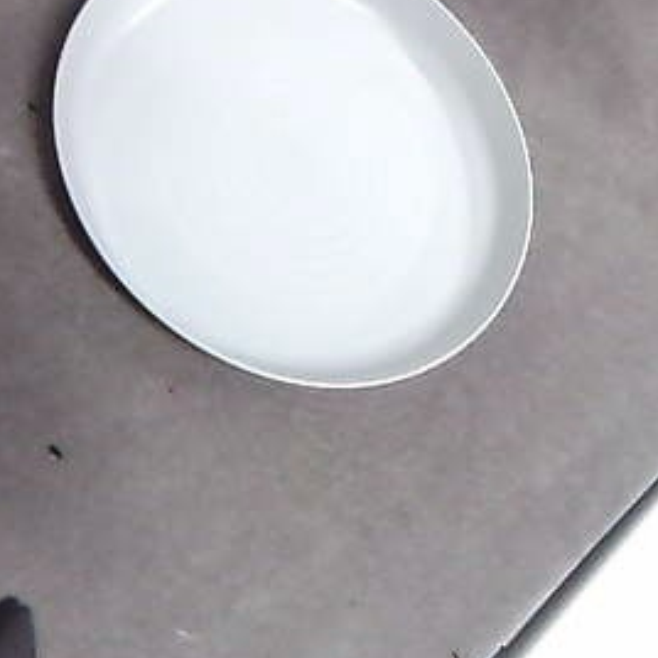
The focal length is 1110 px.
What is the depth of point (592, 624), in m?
0.43
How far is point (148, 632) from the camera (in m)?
0.36
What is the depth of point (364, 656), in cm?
38.7
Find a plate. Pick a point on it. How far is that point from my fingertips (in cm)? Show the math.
Where the fingertips would meet: at (435, 622), depth ≈ 12.3 cm
Plate: at (290, 133), depth ≈ 43.0 cm
Forward = object depth − fingertip depth = 43.0 − 12.3 = 30.7 cm
Right of the fingertips ≈ -5.3 cm
Down from the fingertips ≈ -11.5 cm
Total distance = √(forward² + right² + down²) = √(30.7² + (-5.3)² + (-11.5)²) = 33.2 cm
